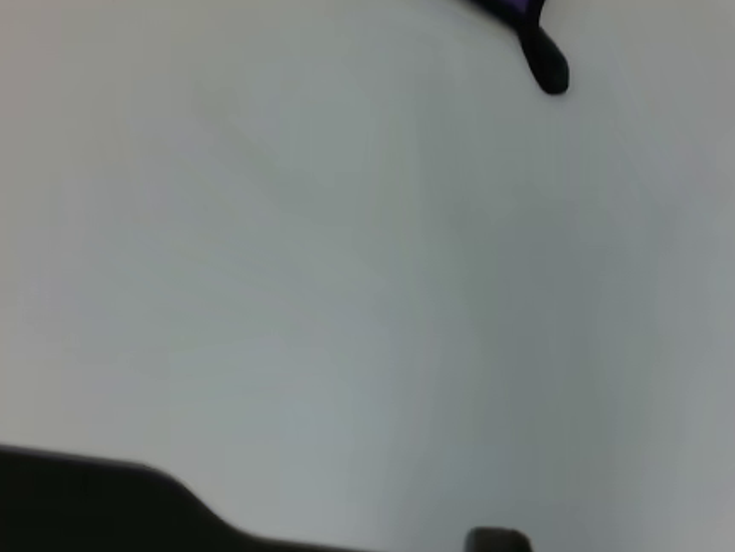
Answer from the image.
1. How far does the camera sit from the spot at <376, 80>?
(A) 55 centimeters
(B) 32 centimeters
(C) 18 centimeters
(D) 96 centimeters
(A) 55 centimeters
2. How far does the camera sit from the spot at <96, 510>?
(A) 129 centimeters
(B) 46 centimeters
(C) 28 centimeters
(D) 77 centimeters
(B) 46 centimeters
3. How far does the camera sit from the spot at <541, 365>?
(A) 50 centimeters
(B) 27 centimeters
(A) 50 centimeters
